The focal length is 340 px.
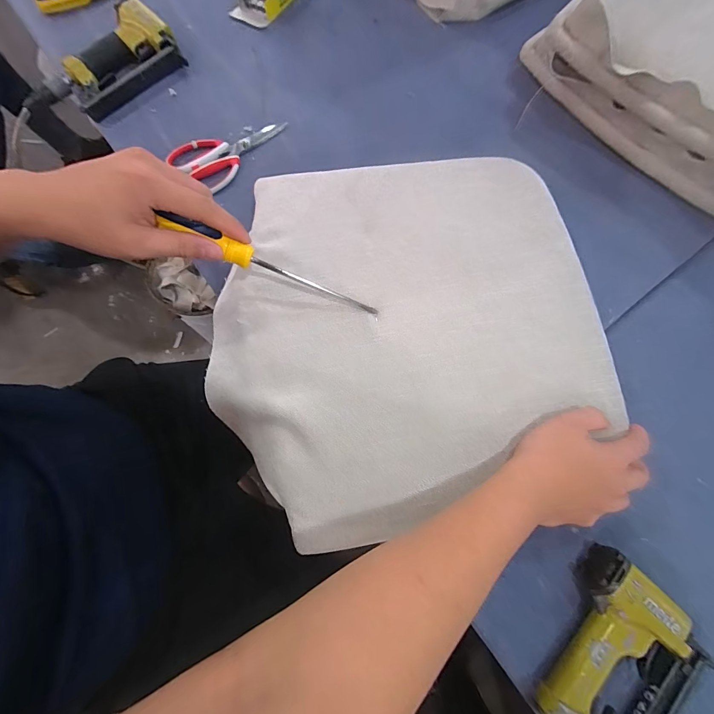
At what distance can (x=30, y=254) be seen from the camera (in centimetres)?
92.2

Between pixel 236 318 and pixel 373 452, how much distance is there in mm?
203

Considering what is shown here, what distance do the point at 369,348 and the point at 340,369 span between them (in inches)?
1.57

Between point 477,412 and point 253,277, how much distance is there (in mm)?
289

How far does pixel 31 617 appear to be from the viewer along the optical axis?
0.238 metres

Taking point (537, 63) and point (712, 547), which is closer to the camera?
point (712, 547)

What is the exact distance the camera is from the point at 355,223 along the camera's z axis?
41.1 cm

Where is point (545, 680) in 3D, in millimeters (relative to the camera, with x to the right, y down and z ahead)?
(192, 331, 344)

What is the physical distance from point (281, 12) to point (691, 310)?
86.7cm

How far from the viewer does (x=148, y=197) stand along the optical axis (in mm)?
279

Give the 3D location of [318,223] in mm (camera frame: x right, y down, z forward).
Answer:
(-46, -161, 406)

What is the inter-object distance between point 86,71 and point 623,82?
819 millimetres

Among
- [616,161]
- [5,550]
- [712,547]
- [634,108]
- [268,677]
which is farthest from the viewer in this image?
[616,161]

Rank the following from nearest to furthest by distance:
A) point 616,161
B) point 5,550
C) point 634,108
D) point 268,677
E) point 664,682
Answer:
point 268,677, point 5,550, point 664,682, point 634,108, point 616,161

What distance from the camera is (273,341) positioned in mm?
360

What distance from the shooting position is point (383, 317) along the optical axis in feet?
1.244

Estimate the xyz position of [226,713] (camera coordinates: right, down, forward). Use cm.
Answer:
(-6.2, 17.1, 16.2)

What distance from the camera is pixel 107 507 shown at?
33.4cm

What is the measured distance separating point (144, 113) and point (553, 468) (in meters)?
0.787

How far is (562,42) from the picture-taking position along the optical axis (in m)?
0.495

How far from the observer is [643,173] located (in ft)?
1.788

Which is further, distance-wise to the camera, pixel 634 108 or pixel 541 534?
pixel 634 108

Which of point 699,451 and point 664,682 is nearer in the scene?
point 664,682
